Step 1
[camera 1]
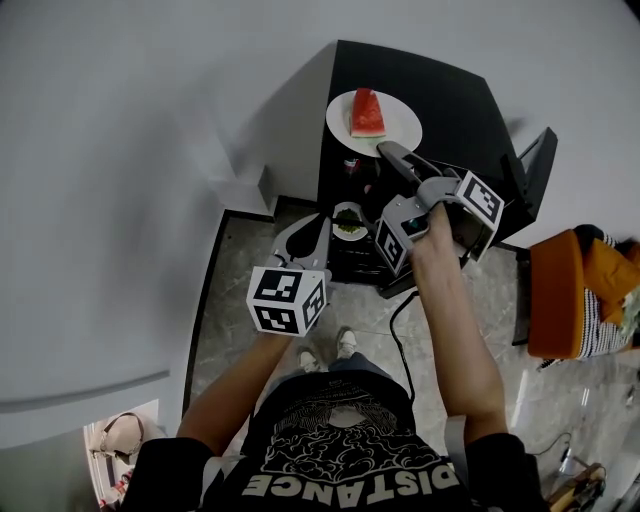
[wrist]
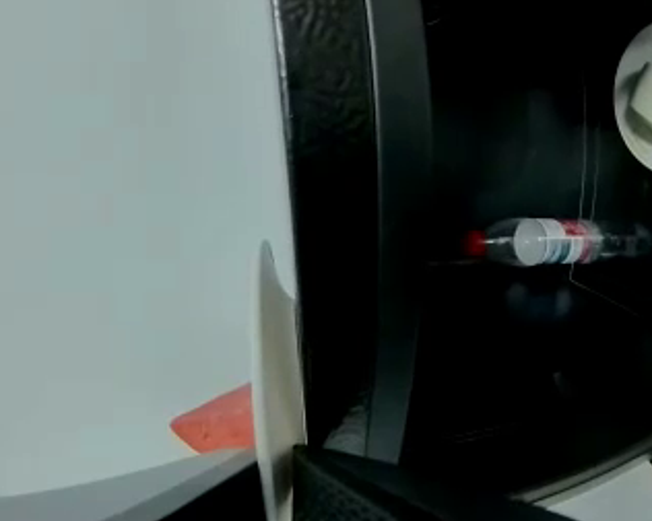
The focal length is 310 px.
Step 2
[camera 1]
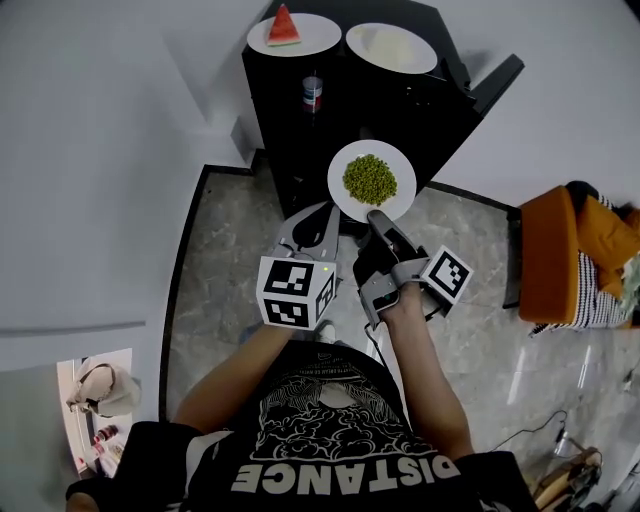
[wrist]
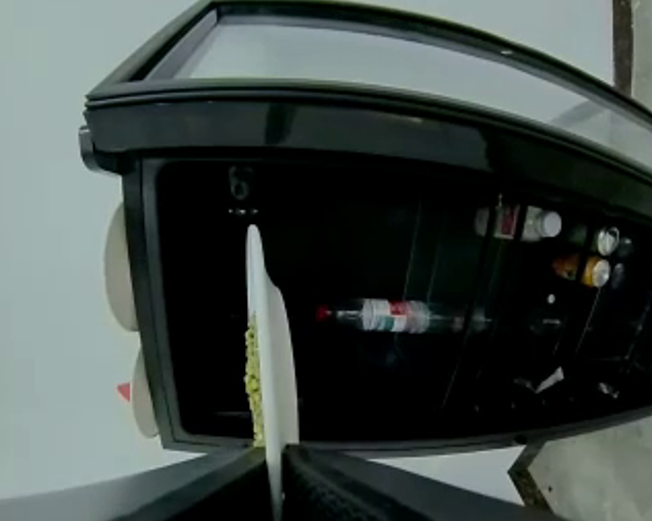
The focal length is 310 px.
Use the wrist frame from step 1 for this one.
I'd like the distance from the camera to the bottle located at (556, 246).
36.6 cm.

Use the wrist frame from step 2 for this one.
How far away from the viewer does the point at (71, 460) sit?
64.8 cm.

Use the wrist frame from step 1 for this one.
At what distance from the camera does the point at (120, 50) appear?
31.6 cm.

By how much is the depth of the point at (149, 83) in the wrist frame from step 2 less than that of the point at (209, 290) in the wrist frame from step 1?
25.3 cm.

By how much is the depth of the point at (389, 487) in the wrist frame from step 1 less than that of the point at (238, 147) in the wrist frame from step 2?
15.4 cm.

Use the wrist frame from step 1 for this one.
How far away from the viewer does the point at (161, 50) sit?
32.7 cm.

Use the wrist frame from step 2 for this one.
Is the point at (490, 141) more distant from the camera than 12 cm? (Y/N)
Y.

